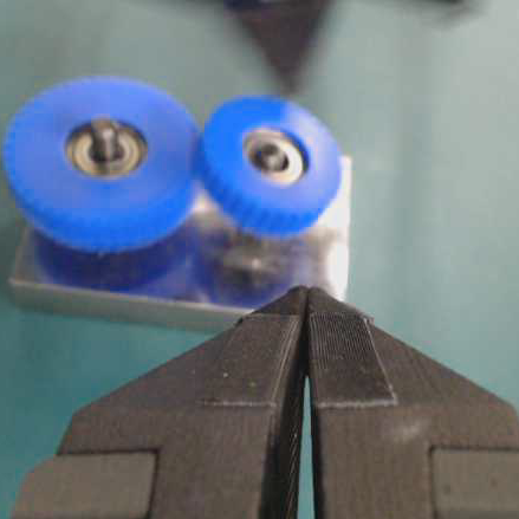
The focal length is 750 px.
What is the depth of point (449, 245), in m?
0.398
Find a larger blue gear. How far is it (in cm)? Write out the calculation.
Location: (91, 213)
Edges: (2, 154), (193, 173)
Size in the image = √((193 - 2)² + (173 - 154)²) = 192 px
Real size ≈ 7.6 cm
Depth = focal length × real size / size in the image = 750 × 7.6 / 192 = 29.7 cm
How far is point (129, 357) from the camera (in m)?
0.336
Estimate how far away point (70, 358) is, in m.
0.331
